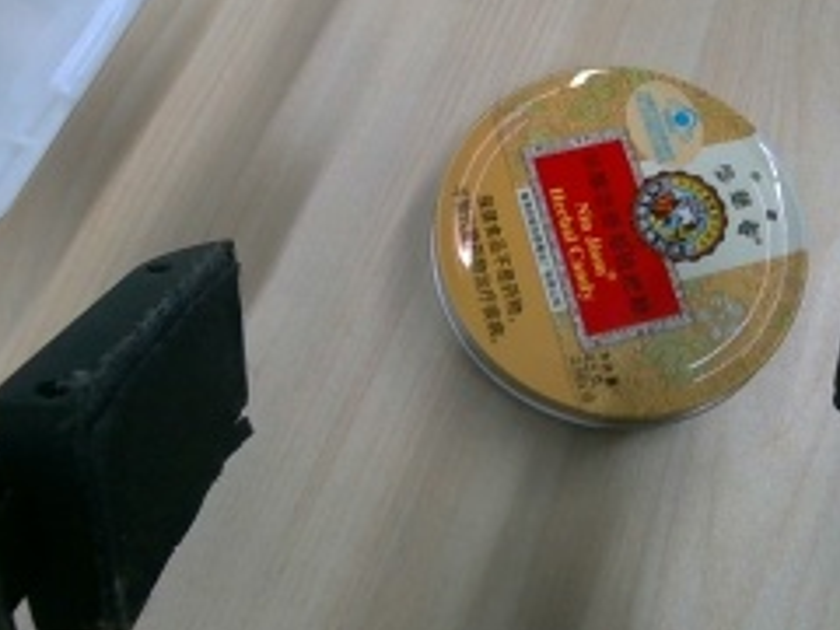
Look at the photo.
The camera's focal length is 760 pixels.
width of the round gold tin (inches) ... 2.7
depth of the round gold tin (inches) ... 5.6
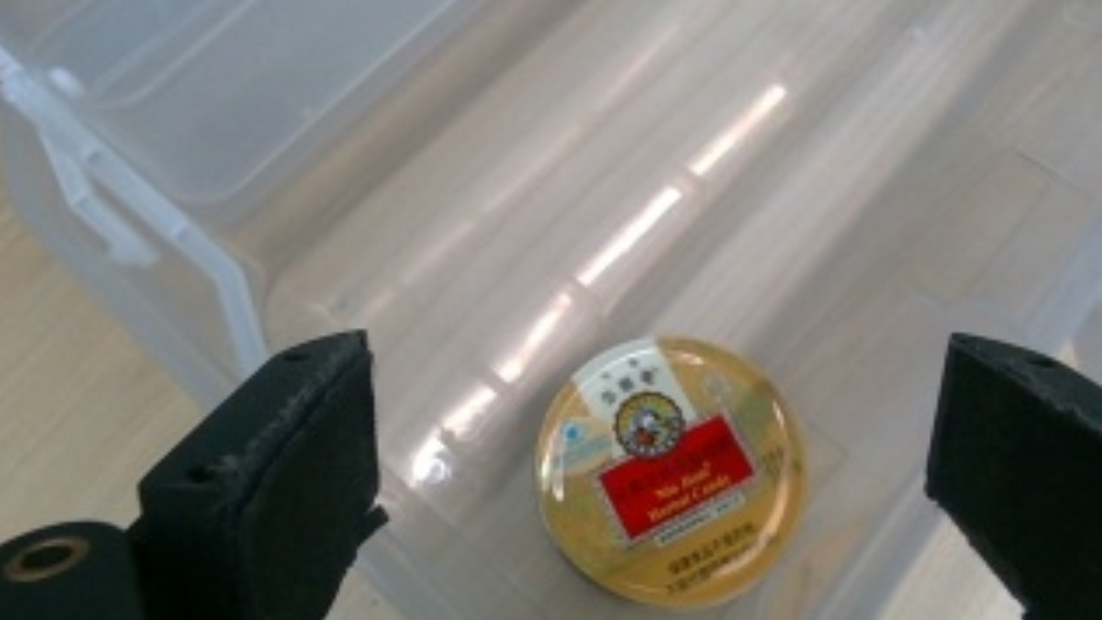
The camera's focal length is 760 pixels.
width of the round golden tin (inches) ... 2.7
depth of the round golden tin (inches) ... 7.7
